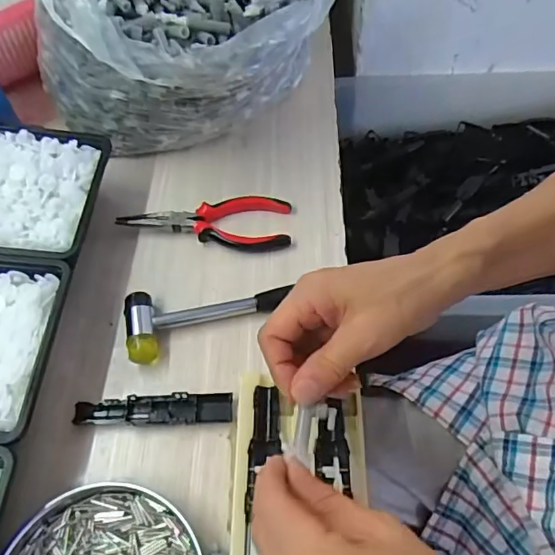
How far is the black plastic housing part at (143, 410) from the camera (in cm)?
38.8
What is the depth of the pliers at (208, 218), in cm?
48.2
